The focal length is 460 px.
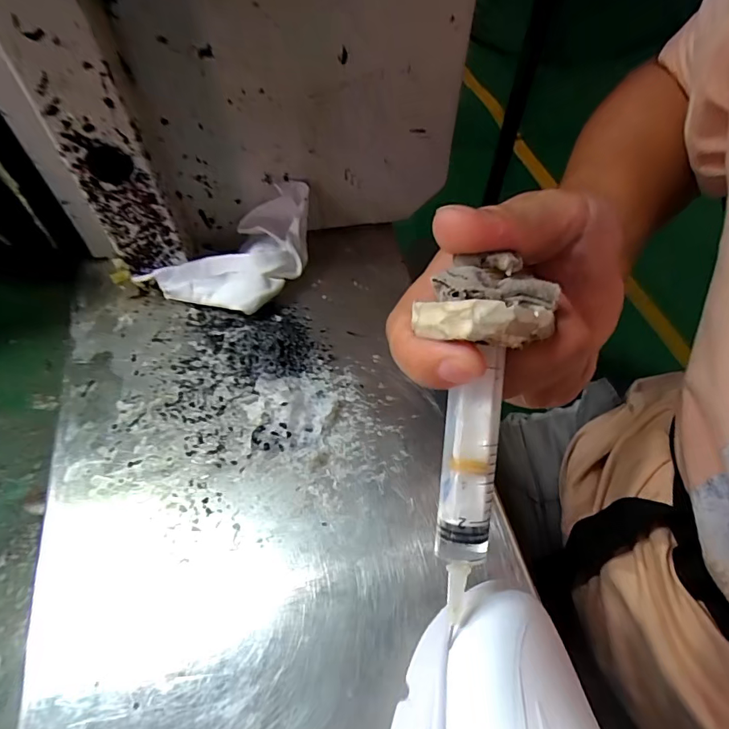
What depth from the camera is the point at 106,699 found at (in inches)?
8.04

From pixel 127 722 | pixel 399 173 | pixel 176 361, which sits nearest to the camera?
pixel 127 722

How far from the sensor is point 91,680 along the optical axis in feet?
0.683

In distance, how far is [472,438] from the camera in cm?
13.6

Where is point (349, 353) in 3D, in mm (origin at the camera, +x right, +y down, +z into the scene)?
(-8, -7, 310)

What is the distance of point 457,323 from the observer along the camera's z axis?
0.397 ft

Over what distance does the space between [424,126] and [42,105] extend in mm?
218

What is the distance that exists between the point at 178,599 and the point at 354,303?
21.2cm

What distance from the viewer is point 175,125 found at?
0.291m

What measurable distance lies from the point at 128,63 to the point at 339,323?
0.181 meters

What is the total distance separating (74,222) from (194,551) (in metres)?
0.238

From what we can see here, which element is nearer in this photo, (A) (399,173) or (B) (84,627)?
(B) (84,627)

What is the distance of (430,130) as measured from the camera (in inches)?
12.88

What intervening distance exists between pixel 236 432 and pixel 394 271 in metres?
0.169

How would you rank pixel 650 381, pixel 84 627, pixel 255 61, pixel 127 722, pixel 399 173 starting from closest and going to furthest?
pixel 127 722 < pixel 84 627 < pixel 255 61 < pixel 399 173 < pixel 650 381

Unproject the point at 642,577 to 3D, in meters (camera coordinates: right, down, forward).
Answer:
(0.182, 0.139, 0.280)

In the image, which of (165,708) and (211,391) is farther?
(211,391)

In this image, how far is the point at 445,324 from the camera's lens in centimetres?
12.3

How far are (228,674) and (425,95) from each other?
347 mm

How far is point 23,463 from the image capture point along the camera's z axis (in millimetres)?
297

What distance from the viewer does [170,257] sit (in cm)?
31.9

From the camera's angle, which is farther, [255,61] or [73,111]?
[255,61]

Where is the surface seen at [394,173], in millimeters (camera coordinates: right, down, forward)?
(25, -145, 350)
